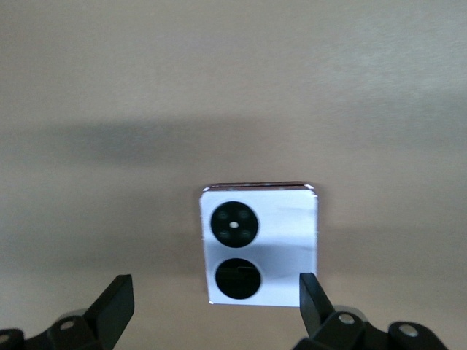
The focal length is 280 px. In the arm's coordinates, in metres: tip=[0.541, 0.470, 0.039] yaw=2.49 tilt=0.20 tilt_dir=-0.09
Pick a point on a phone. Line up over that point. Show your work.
Phone: at (259, 244)
Going straight down, the gripper lands at: (225, 256)
Gap right in the image ~ 0.023 m
Gap up in the image ~ 0.010 m
Image right, in the arm's axes = (cos(yaw), sin(yaw)) = (cos(2.49), sin(2.49)) = (-0.795, 0.606)
Image up, in the arm's axes = (-sin(yaw), cos(yaw)) = (-0.606, -0.795)
Move = gap right * image right + gap up * image up = 0.023 * (-0.795, 0.606) + 0.010 * (-0.606, -0.795) = (-0.024, 0.006) m
Target = tip + move = (0.541, 0.470) + (-0.024, 0.006) = (0.517, 0.476) m
Distance to move = sqrt((-0.024)**2 + 0.006**2) = 0.025 m
Lined up already (within 0.02 m)? 0.025 >= 0.02, so no
